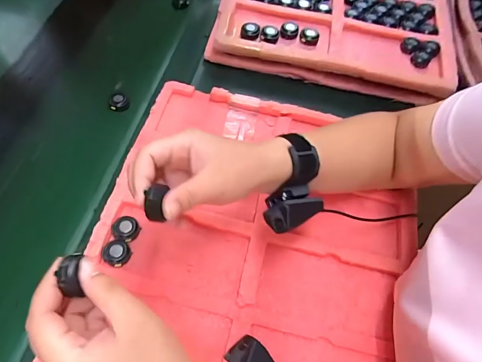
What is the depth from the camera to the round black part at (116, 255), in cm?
37.3
